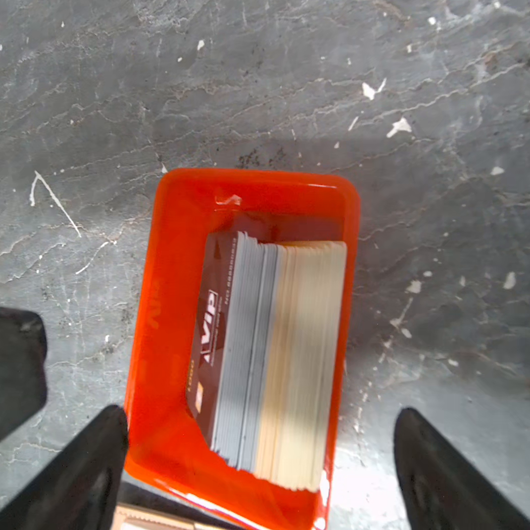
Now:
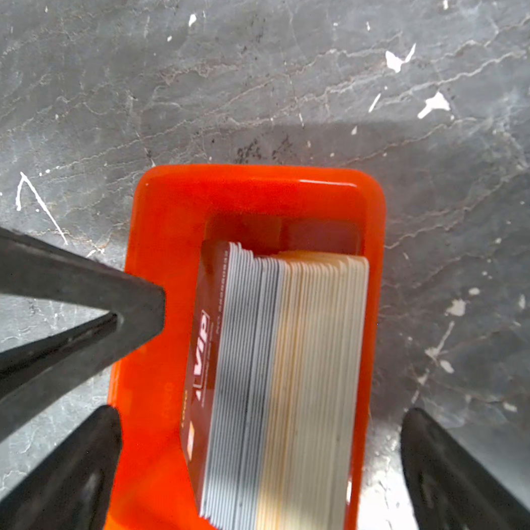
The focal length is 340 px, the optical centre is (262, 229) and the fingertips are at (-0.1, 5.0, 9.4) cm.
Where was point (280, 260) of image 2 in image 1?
[278, 245]
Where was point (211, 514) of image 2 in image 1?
[220, 447]
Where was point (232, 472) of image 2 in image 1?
[238, 411]
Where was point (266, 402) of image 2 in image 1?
[266, 356]
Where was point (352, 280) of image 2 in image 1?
[334, 260]
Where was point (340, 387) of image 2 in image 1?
[323, 345]
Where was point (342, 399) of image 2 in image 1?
[325, 355]
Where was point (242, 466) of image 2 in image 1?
[247, 406]
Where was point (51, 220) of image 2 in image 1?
[65, 214]
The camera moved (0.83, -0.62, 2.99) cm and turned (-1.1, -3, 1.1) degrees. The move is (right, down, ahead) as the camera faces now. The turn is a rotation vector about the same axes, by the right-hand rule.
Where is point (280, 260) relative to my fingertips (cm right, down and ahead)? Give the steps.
Match in image 1: (278, 245)
Lens distortion: small
With the camera's turn undone = (278, 245) rotated by (1.1, 3, -1.1) degrees = (296, 238)
Shift in y = 238 − 260 = -22 px
Pixels from centre = 238 − 229 = 9 px
Depth = (focal length × move down − pixels from centre × move ahead) ÷ shift = (340 × (-0.62) − 9 × 2.99) ÷ (-22) = (-210.8 − 26.91) ÷ (-22) = -237.71 ÷ (-22) = 10.8 cm
Right of the camera = (x − centre x) × depth ÷ focal length = (280 − 262) × 10.8 ÷ 340 = 0.6 cm
Down from the camera = (y − centre y) × depth ÷ focal length = (260 − 229) × 10.8 ÷ 340 = 1.0 cm
From the fingertips = (right, down, depth) − fingertips = (0.6, 1.0, 10.8) − (-0.1, 5.0, 9.4) = (0.7, -4.0, 1.4) cm
Between the fingers? no
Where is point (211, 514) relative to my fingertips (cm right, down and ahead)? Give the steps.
Match in image 1: (220, 447)
Lens distortion: small
With the camera's turn undone = (220, 447) rotated by (1.1, 3, -1.1) degrees = (242, 437)
Shift in y = 437 − 514 = -77 px
Pixels from centre = 437 − 229 = 208 px
Depth = (focal length × move down − pixels from centre × move ahead) ÷ shift = (340 × (-0.62) − 208 × 2.99) ÷ (-77) = (-210.8 − 621.92) ÷ (-77) = -832.72 ÷ (-77) = 10.8 cm
Right of the camera ≈ -1.6 cm
Down from the camera ≈ 8.5 cm
From the fingertips = (right, down, depth) − fingertips = (-1.6, 8.5, 10.8) − (-0.1, 5.0, 9.4) = (-1.5, 3.5, 1.4) cm
Between the fingers? no
